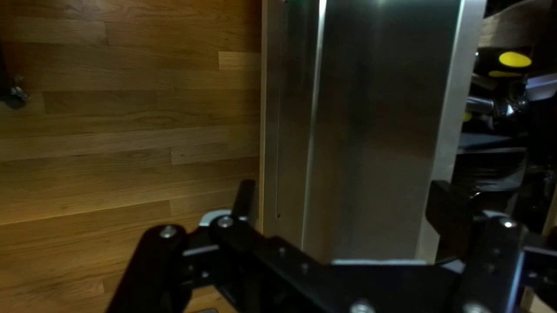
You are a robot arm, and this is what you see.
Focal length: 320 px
the spot at [438, 116] range from camera: 17.5 cm.
camera proximity the spot at [84, 85] vs the spot at [402, 258]: The spot at [402, 258].
the spot at [91, 91] z-depth: 83.1 cm.
